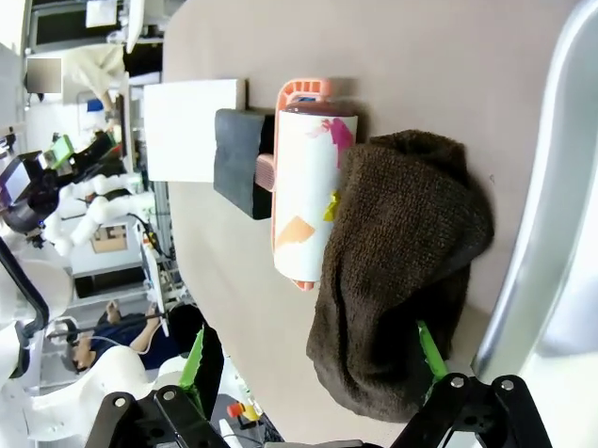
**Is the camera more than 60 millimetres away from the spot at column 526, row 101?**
yes

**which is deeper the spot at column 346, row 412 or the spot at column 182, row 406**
spot at column 346, row 412

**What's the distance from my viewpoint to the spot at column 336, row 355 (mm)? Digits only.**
155

